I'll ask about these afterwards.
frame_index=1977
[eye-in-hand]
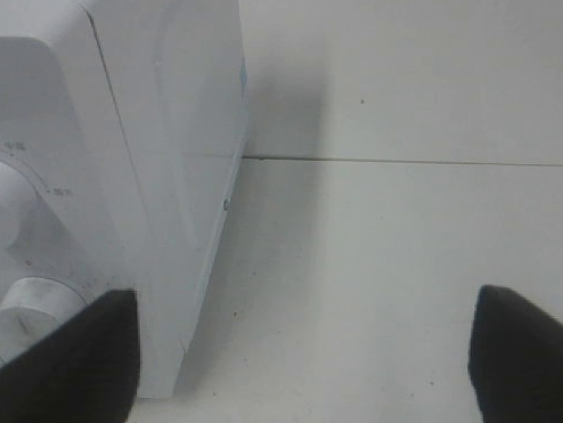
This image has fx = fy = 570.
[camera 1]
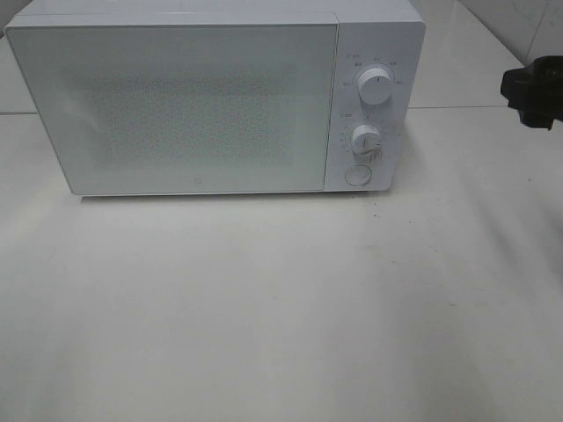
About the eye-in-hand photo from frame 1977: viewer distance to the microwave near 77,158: 23 centimeters
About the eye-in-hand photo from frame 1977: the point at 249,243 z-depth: 46 centimeters
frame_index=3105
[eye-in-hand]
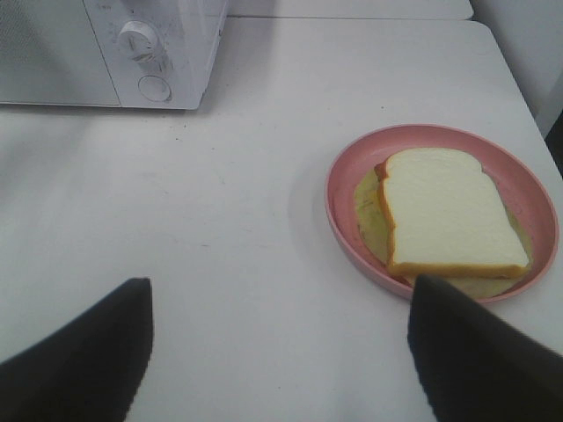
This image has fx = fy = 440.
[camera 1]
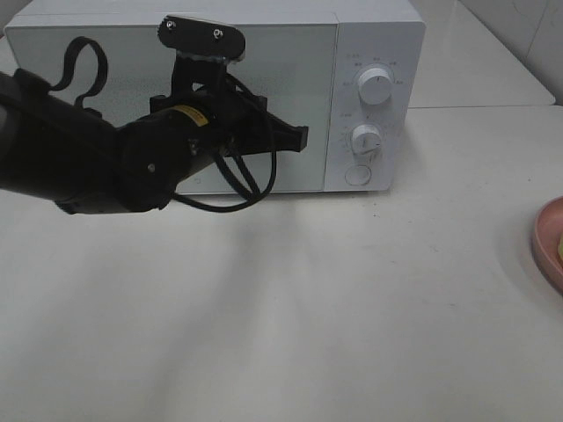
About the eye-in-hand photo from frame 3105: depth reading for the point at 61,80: 50 centimeters
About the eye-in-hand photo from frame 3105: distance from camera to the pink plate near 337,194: 44 centimeters
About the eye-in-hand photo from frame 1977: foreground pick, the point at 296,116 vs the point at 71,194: the point at 71,194
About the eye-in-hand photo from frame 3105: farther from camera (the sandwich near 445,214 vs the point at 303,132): the point at 303,132
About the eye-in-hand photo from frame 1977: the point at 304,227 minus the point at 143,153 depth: 19 centimeters
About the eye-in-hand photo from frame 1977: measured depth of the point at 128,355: 11 centimeters
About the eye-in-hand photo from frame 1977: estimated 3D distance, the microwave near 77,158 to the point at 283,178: 31 centimeters
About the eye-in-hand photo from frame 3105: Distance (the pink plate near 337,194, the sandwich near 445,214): 11 centimeters
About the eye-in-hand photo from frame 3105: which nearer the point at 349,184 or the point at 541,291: the point at 541,291
